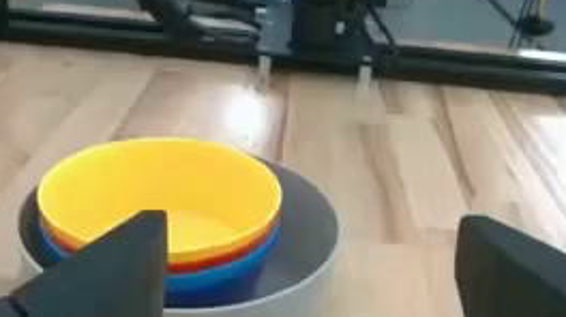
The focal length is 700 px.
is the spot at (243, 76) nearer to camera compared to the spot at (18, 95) no
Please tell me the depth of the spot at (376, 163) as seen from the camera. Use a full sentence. The z-distance from the camera to the spot at (376, 163) is 56.1 cm.
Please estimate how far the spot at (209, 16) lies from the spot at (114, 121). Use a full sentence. The real-world distance between the spot at (209, 16) and the spot at (114, 121) is approximately 35.2 cm.
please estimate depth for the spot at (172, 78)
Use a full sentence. From the lens, the spot at (172, 78) is about 70.5 cm away.
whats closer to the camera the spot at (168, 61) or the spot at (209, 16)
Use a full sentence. Comparing the spot at (168, 61) and the spot at (209, 16), the smaller distance from the camera belongs to the spot at (168, 61).
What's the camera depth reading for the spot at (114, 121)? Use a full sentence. The spot at (114, 121) sits 59.2 cm from the camera.
